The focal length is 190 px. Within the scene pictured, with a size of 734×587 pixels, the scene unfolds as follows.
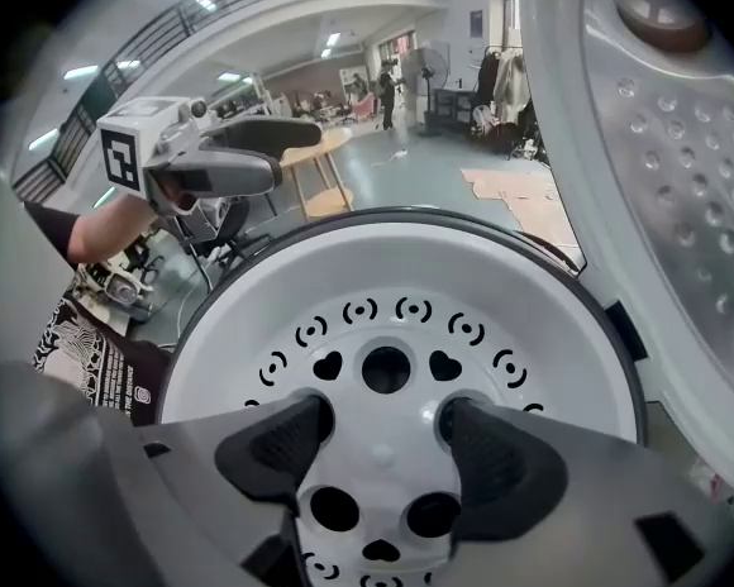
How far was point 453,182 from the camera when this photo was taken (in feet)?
6.641

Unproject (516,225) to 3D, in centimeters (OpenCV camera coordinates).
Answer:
(139.6, -67.0, 148.0)

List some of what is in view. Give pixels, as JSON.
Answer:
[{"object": "raised lid", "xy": [685, 192]}]

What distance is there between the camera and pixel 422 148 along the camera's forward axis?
2.789 m

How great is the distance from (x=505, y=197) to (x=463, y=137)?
7.695 feet

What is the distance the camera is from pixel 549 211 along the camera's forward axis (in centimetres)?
150.6

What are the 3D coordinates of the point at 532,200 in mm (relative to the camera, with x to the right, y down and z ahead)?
(1823, -1095, 1634)

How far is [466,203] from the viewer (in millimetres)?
1770

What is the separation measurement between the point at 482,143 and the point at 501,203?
211.4 cm

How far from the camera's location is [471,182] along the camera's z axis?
1967 mm

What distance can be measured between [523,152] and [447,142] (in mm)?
1312

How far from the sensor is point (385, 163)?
2633mm

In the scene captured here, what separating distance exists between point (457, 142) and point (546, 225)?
2.464m

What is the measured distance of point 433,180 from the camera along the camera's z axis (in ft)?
6.973

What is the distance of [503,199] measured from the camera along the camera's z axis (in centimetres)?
169.5
